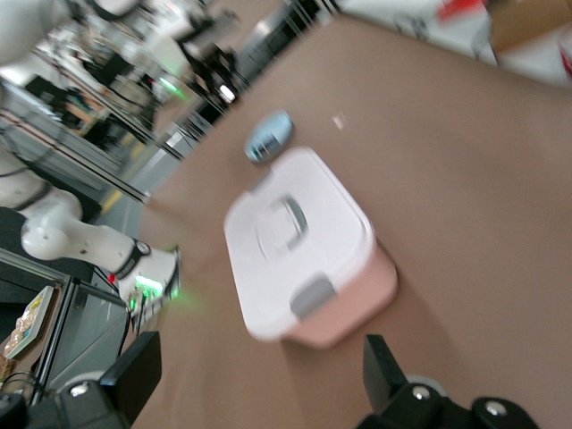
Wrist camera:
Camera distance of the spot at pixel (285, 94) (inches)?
47.5 inches.

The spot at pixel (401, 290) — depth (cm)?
54.1 centimeters.

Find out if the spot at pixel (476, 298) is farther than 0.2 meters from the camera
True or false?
True.

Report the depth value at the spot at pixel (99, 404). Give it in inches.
4.0 inches.

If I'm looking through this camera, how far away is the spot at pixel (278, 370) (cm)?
61.3 centimeters.

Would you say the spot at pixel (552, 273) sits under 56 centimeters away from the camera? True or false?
True.

